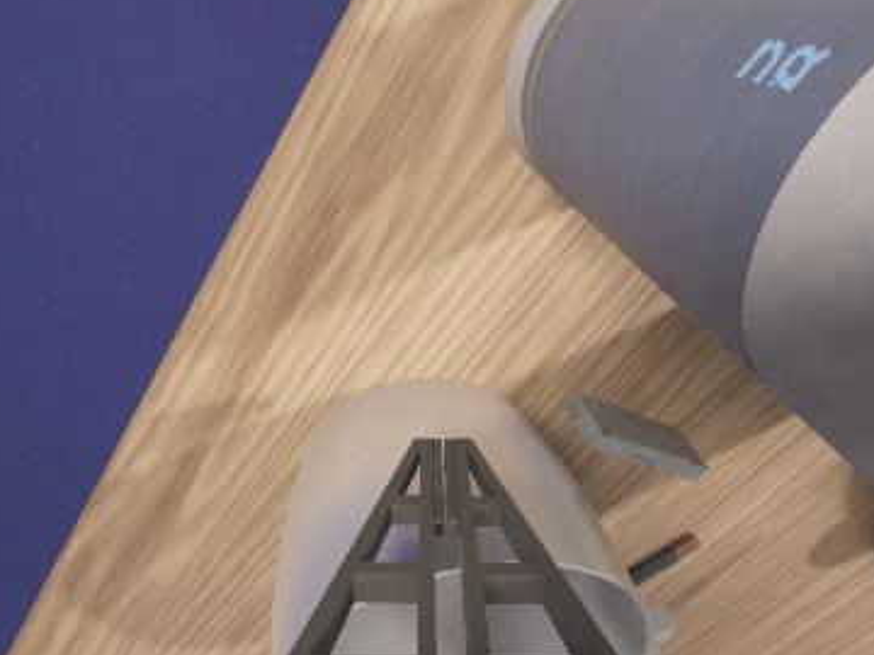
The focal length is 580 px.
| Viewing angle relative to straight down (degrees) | 33 deg |
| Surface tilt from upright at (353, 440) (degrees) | 8 deg |
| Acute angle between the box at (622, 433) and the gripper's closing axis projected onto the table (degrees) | 27 deg |
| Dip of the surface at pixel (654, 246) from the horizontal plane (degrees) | 90 deg |
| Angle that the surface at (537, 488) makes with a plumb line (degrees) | 2 deg |
